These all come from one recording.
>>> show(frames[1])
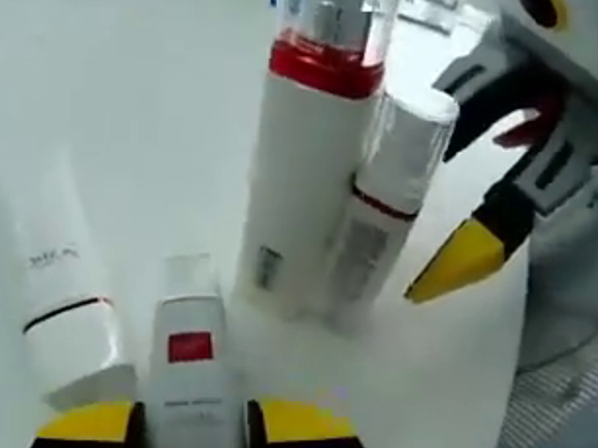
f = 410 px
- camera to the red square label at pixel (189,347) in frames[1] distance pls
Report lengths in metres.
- 0.117 meters.
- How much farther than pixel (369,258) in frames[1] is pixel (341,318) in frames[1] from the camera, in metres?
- 0.037 meters.
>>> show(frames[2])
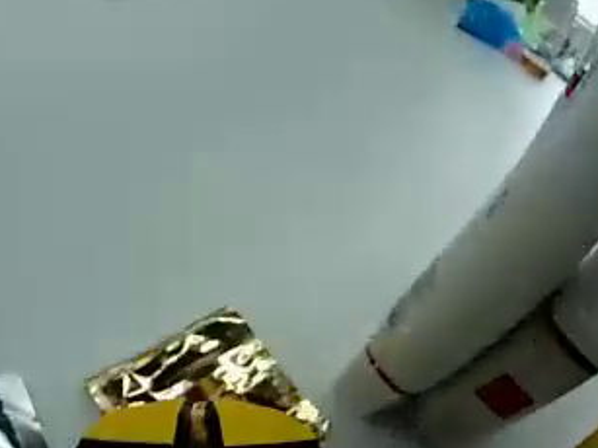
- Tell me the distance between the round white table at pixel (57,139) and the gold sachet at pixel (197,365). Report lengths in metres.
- 0.147 meters.
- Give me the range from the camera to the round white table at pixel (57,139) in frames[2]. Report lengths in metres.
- 0.194 meters.
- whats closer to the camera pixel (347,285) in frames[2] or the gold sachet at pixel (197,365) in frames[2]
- The gold sachet at pixel (197,365) in frames[2].
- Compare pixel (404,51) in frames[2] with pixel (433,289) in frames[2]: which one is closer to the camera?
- Pixel (433,289) in frames[2].
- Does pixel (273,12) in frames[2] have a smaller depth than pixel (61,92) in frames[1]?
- No.
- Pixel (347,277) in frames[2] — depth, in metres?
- 0.191 meters.
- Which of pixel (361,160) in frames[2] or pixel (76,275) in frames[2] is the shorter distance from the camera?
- Pixel (76,275) in frames[2].
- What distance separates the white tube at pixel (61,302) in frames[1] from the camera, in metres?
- 0.146 meters.
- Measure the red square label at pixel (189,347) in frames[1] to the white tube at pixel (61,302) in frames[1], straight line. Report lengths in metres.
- 0.070 meters.
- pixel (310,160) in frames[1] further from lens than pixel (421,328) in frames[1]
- No.
